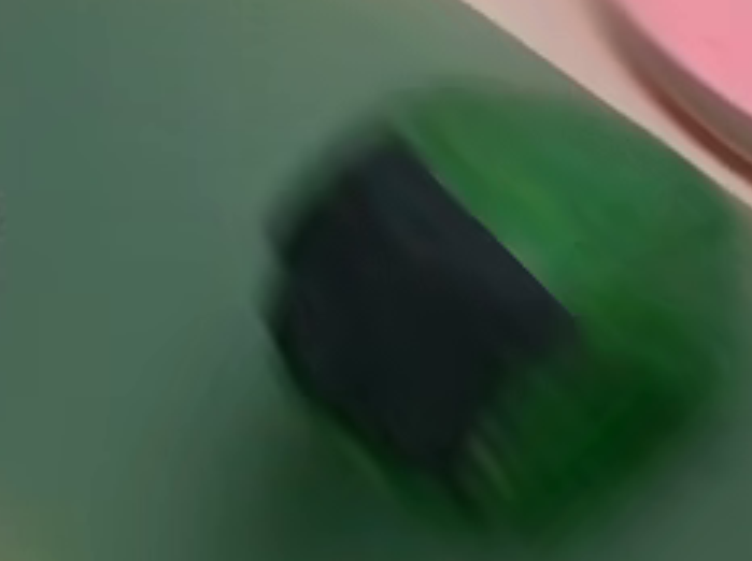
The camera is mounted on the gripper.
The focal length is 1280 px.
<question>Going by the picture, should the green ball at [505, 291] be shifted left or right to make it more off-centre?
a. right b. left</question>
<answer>a. right</answer>
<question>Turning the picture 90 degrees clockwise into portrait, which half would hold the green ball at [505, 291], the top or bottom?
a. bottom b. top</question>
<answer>a. bottom</answer>
